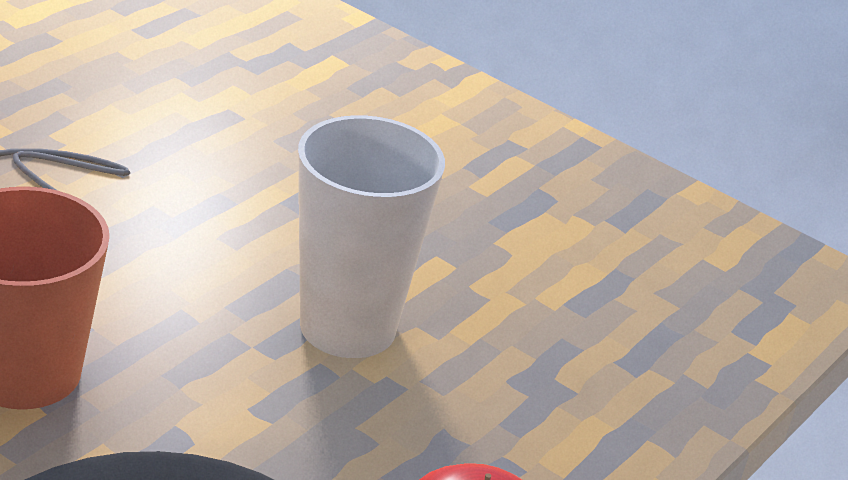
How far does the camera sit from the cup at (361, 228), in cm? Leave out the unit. 79.9
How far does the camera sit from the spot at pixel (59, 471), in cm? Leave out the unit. 73.3
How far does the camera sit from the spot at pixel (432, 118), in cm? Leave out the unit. 106.1
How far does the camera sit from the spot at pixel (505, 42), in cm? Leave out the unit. 263.1
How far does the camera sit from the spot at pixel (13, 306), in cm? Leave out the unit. 74.5
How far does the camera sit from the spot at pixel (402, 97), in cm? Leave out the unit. 107.8
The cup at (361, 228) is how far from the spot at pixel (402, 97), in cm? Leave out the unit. 29.2
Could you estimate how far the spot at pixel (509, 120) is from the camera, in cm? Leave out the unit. 107.2
